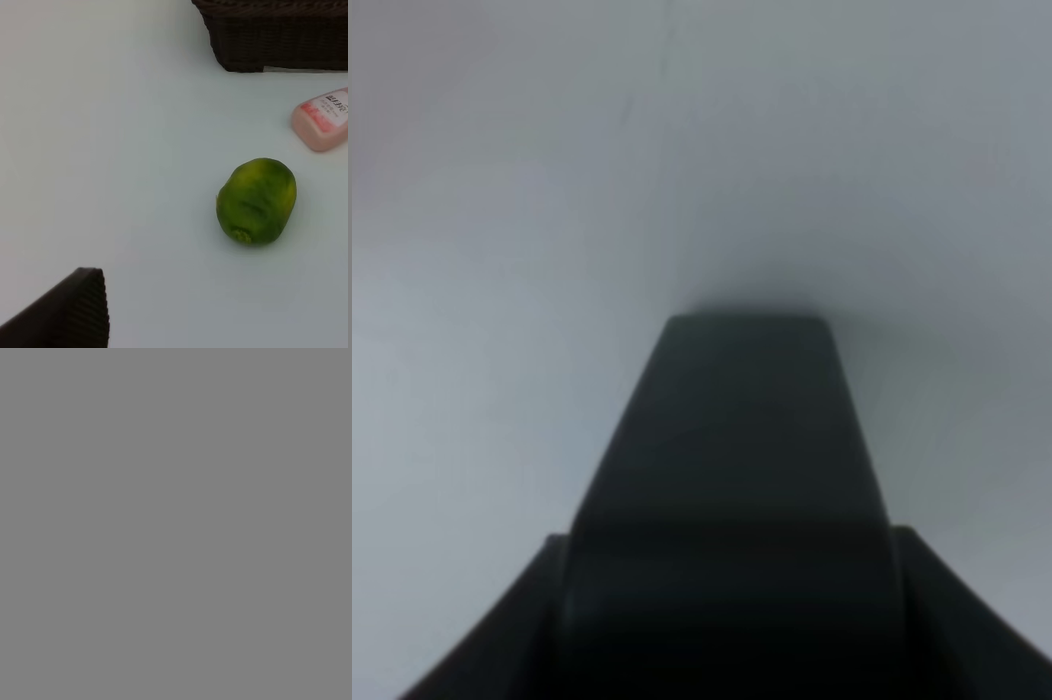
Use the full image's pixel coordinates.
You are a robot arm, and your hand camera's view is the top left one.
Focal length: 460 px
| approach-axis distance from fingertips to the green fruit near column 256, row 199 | 21.7 centimetres |
